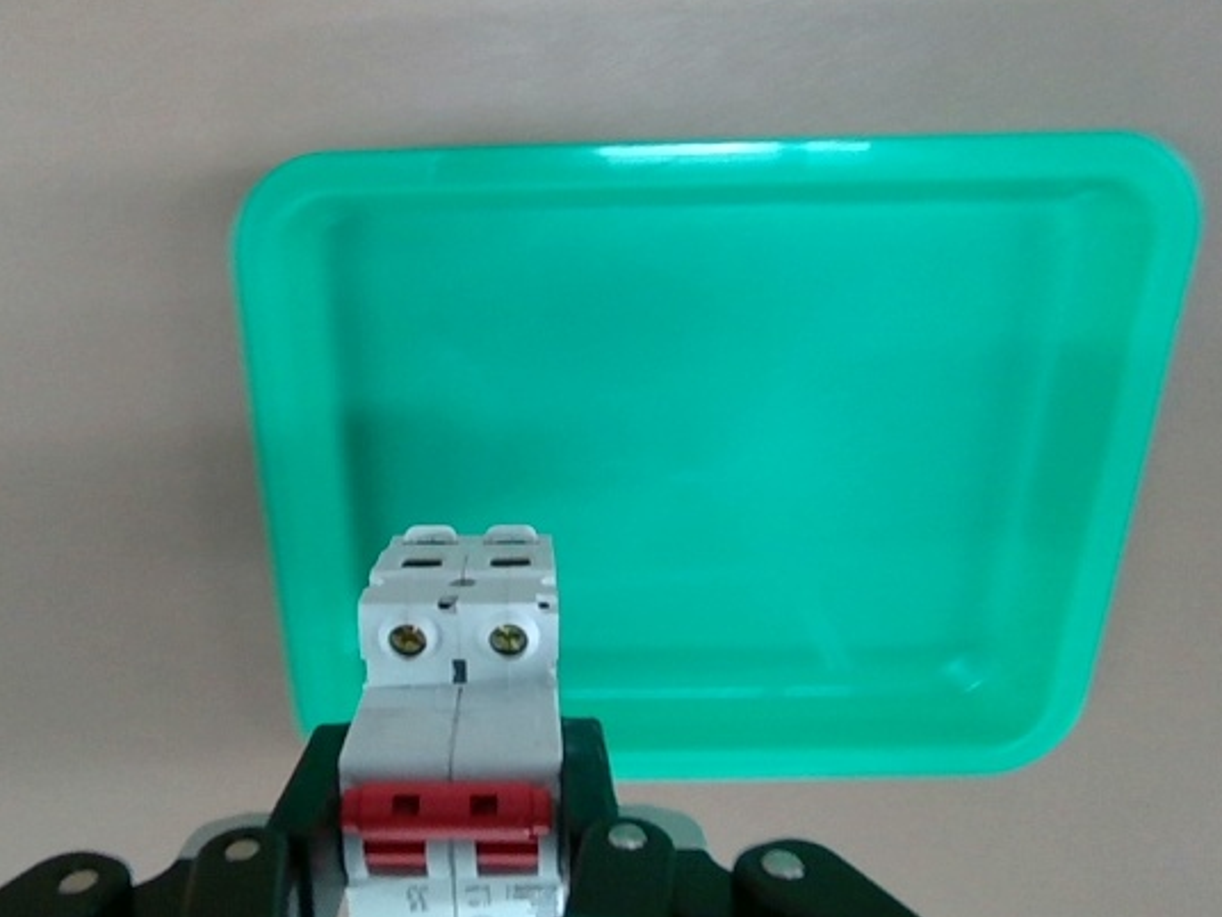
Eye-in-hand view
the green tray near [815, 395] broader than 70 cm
no
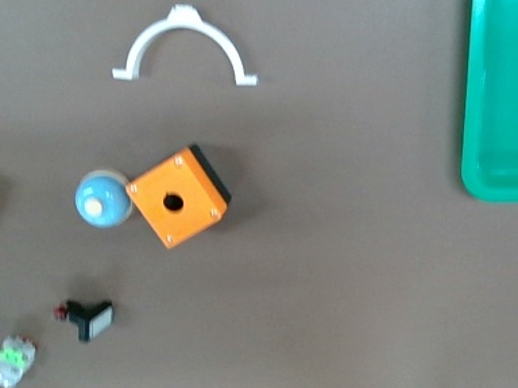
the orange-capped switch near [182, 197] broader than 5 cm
yes
